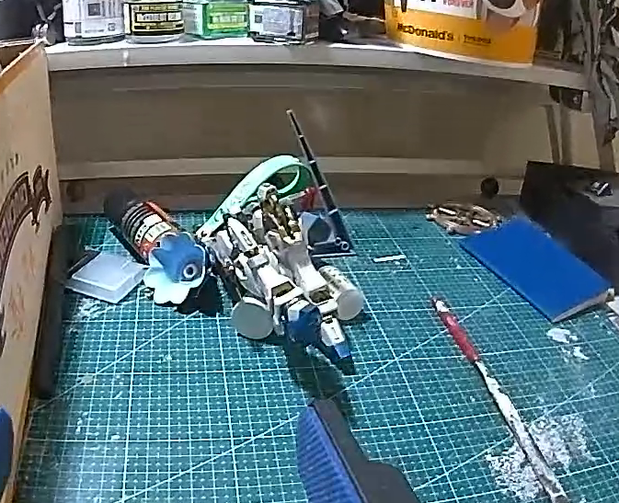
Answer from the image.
Operator: As seen in the photo, which lies farther from the camera: the spot at (189, 31) or the spot at (535, 449)?
Robot: spot at (189, 31)
Operator: If you measured straight from the spot at (177, 410) to the spot at (189, 31) with a ruler, what would you get (cm)? Just the number.
Robot: 28.4
Operator: Taking depth into account, what's the distance between the spot at (5, 182) and the spot at (93, 113) (cm)? Just the number.
Robot: 26.9
Operator: Check whether the distance from the camera to the spot at (334, 416) is below 6 centimeters. True or false?
Robot: False.
Operator: Compare the depth of the spot at (93, 113) and the spot at (230, 59). Which is farther?
Robot: spot at (93, 113)
